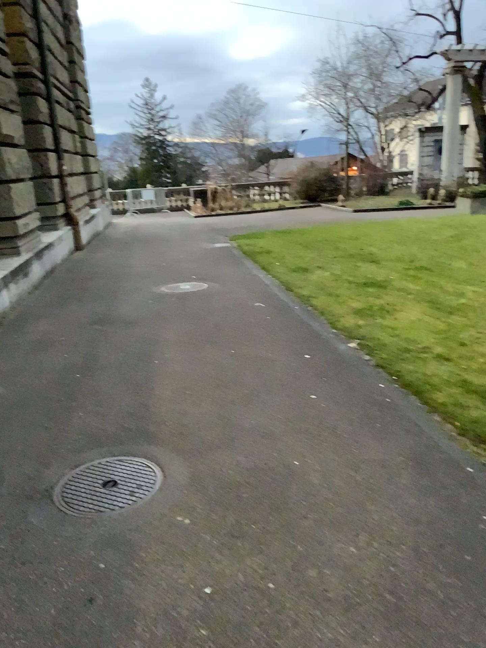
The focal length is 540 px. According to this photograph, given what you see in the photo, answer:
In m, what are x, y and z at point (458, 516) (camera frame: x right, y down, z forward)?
(0.94, 0.87, 2.34)

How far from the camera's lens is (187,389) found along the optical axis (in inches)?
152

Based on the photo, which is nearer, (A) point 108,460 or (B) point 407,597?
(B) point 407,597

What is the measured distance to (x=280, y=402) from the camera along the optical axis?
3596 millimetres

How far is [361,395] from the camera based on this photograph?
12.0 ft

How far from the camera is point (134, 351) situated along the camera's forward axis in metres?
4.73

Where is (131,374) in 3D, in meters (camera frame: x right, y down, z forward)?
(-0.86, 0.45, 4.20)

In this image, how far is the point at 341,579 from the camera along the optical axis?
2.02 metres

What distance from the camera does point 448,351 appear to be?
168 inches

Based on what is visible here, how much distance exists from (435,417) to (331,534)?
1314 mm

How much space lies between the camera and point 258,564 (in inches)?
83.4

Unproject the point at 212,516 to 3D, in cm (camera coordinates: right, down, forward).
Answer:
(-13, 90, 244)

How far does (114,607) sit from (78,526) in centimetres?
56

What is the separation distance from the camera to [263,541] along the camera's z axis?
225 centimetres

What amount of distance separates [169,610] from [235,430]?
139 cm

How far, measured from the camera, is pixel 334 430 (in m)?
3.18

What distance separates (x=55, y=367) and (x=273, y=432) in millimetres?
2119

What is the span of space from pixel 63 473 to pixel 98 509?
407mm

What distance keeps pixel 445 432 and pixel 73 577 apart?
209cm
